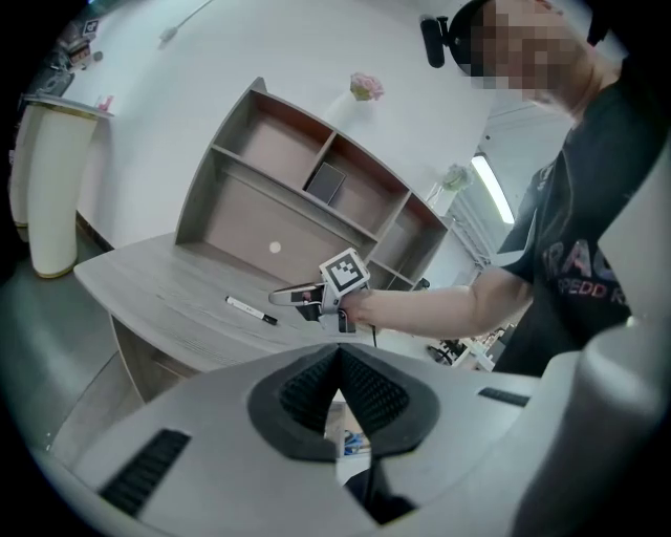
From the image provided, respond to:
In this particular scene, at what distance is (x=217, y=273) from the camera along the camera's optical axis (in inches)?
15.59

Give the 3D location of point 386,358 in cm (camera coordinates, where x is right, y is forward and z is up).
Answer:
(3.0, 8.4, -5.4)

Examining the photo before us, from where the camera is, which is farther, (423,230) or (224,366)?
(423,230)

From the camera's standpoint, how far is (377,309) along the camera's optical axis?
27.6 cm

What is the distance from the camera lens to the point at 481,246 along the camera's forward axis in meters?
3.172

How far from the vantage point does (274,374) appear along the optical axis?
6.5cm

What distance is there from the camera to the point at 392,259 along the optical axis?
655 millimetres

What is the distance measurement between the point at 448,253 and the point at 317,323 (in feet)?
14.415

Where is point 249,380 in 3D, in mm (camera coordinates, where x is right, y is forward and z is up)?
(-39, 58, -51)

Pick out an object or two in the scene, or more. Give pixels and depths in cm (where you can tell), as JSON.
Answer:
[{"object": "white rounded cabinet", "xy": [48, 189]}, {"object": "marker", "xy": [253, 309], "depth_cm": 35.1}]

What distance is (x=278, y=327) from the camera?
36.5 centimetres

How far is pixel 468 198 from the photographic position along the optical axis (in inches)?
84.57

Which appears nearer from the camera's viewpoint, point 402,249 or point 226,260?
point 226,260

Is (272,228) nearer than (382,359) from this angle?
No

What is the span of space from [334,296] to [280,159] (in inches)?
18.61

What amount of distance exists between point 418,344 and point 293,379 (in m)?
3.463

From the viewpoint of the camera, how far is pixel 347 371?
0.314 feet

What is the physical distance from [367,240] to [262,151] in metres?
0.468
